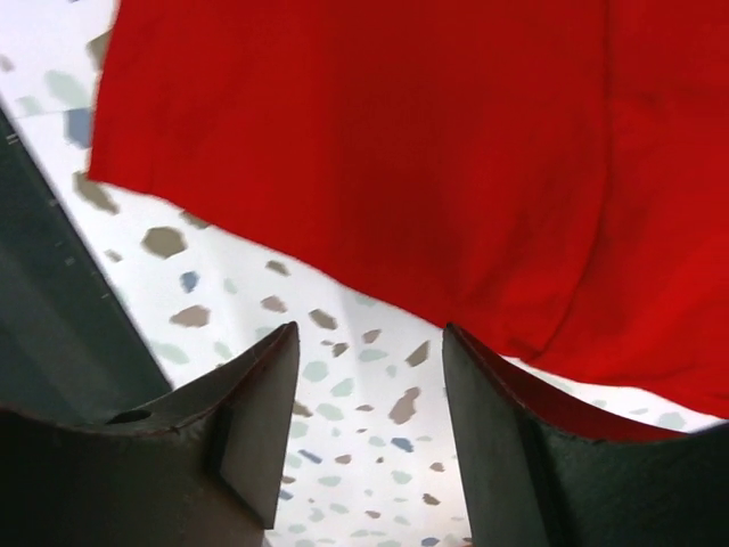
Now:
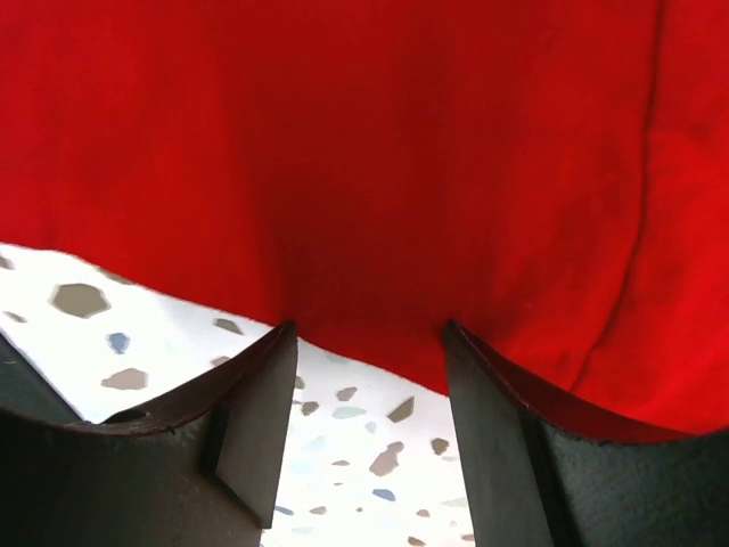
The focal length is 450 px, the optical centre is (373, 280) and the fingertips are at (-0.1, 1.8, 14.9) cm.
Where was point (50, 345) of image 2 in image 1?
[136, 283]
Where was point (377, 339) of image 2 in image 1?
[399, 281]
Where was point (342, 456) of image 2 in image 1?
[365, 400]
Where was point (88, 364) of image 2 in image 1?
[163, 301]
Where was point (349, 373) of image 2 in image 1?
[375, 314]
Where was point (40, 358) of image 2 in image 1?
[127, 295]
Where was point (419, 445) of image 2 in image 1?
[434, 391]
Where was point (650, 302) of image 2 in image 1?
[620, 240]
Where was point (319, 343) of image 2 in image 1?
[352, 284]
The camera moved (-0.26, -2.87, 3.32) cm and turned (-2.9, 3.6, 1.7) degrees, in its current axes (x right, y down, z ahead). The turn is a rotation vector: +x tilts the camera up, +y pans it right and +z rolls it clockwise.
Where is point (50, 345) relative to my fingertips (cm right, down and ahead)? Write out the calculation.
In image 1: (136, 283)
Lens distortion: small
With the camera's turn undone = (136, 283) rotated by (2.9, -3.6, -1.7) degrees = (98, 268)
Shift in y = 268 - 345 = -77 px
Pixels from centre = 268 - 280 = -12 px
Depth = (focal length * move down - pixels from centre * move ahead) / shift = (450 * (-2.87) - (-12) * 3.32) / (-77) = (-1291.5 - (-39.84)) / (-77) = -1251.66 / (-77) = 16.3 cm
Right of the camera ~ -11.9 cm
Down from the camera ~ 2.4 cm
From the fingertips = (right, down, depth) - fingertips = (-11.9, 2.4, 16.3) - (-0.1, 1.8, 14.9) = (-11.8, 0.6, 1.4) cm
Is that point where the fingertips would close? no
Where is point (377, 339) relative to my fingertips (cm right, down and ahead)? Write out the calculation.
In image 1: (399, 281)
Lens distortion: small
With the camera's turn undone = (399, 281) rotated by (2.9, -3.6, -1.7) degrees = (370, 258)
Shift in y = 258 - 339 = -81 px
Pixels from centre = 258 - 280 = -22 px
Depth = (focal length * move down - pixels from centre * move ahead) / shift = (450 * (-2.87) - (-22) * 3.32) / (-81) = (-1291.5 - (-73.04)) / (-81) = -1218.46 / (-81) = 15.0 cm
Right of the camera = (x - centre x) * depth / focal length = (377 - 373) * 15.0 / 450 = 0.1 cm
Down from the camera = (y - centre y) * depth / focal length = (339 - 280) * 15.0 / 450 = 2.0 cm
From the fingertips = (right, down, depth) - fingertips = (0.1, 2.0, 15.0) - (-0.1, 1.8, 14.9) = (0.2, 0.2, 0.1) cm
Is that point where the fingertips would close? yes
